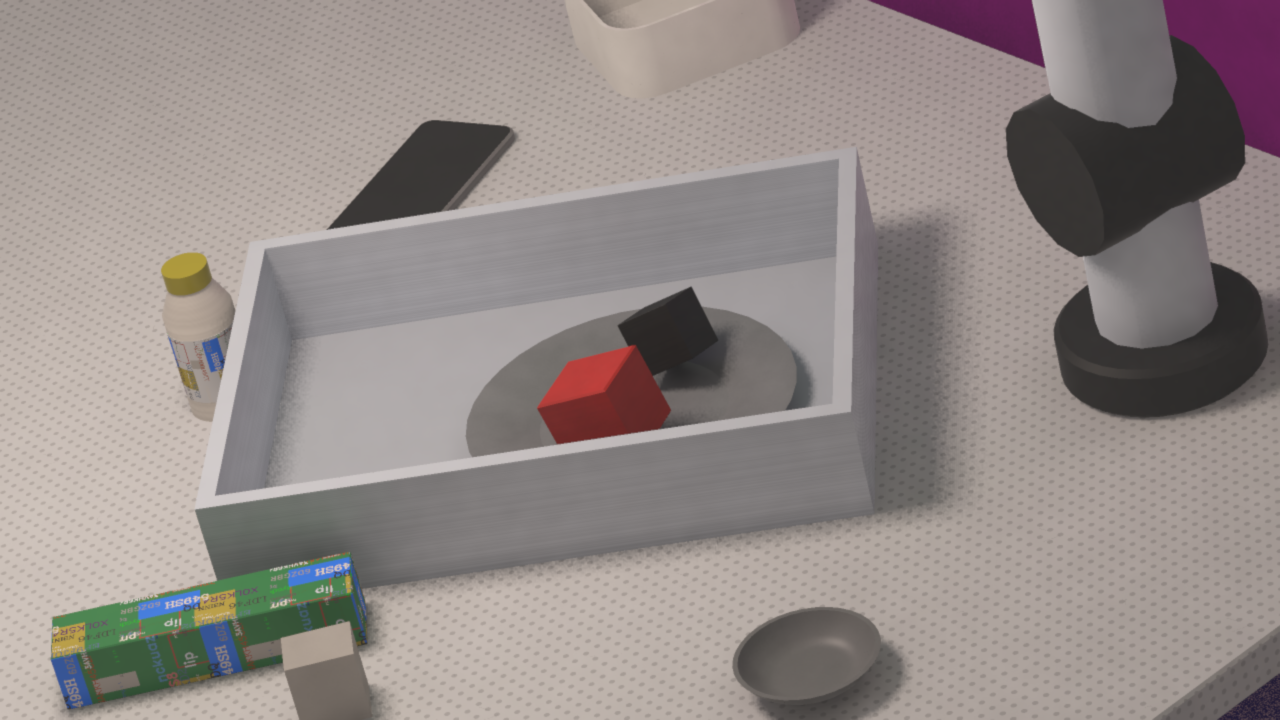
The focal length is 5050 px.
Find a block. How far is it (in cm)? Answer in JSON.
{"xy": [326, 674], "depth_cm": 291.9}
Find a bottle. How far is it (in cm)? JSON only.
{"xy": [197, 328], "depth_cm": 320.3}
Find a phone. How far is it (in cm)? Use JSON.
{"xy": [429, 172], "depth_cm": 343.4}
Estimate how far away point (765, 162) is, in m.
3.219
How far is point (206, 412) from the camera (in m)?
3.240
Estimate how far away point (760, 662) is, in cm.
289.0
